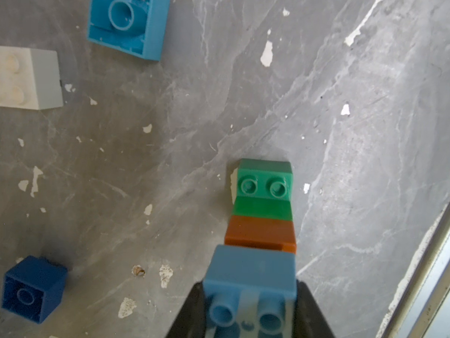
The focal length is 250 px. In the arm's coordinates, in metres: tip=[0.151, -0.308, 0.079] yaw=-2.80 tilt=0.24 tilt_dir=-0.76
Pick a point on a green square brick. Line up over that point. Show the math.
Green square brick: pixel (263, 177)
Spot straight below the gripper: (244, 297)
Gap right in the picture ≈ 0.004 m
Gap up in the picture ≈ 0.027 m
Picture right, in the arm's axes = (cos(yaw), sin(yaw)) = (cos(-2.80), sin(-2.80)) = (-0.942, -0.335)
Picture up, in the arm's axes = (-sin(yaw), cos(yaw)) = (0.335, -0.942)
Move = gap right · picture right + gap up · picture up = 0.004 · (-0.942, -0.335) + 0.027 · (0.335, -0.942) = (0.005, -0.027) m
Target = tip + move = (0.151, -0.308) + (0.005, -0.027) = (0.156, -0.335) m
Length of the move = √(0.005² + (-0.027)²) = 0.027 m
Lined up to begin with (within 0.02 m)? 0.027 ≥ 0.02, so no
